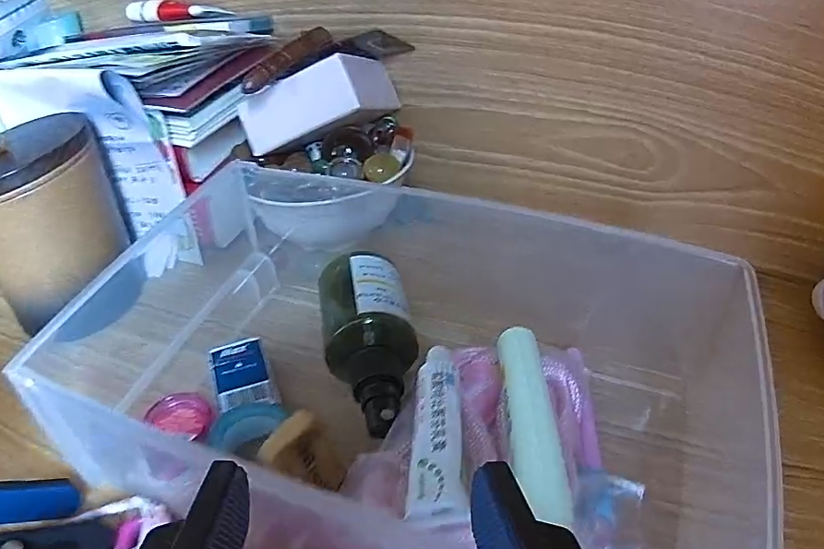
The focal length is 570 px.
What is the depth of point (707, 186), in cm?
29.2
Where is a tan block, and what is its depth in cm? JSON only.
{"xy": [306, 450], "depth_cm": 21.2}
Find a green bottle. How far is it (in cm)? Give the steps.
Pixel: (366, 316)
Endpoints: (324, 357), (415, 330)
Size in the image = √((415 − 324)² + (357 − 330)²) = 95 px
Real size ≈ 4.0 cm
Distance = focal length × real size ÷ size in the image = 570 × 4.0 ÷ 95 = 24.0 cm
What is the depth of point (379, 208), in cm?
26.5
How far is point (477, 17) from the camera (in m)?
0.289
